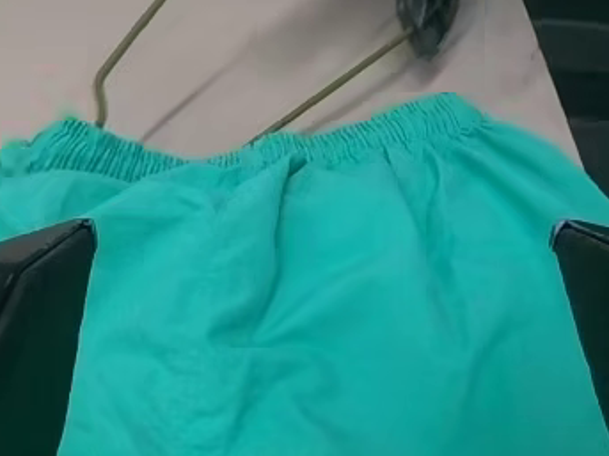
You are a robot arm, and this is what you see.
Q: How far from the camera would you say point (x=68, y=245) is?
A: Looks like 0.087 m.
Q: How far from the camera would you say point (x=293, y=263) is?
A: Looks like 0.273 m.
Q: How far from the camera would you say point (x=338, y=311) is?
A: Looks like 0.258 m.
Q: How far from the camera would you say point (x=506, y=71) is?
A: Looks like 0.375 m.
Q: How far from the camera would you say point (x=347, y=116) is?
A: Looks like 0.362 m.
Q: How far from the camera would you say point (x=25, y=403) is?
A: Looks like 0.073 m.
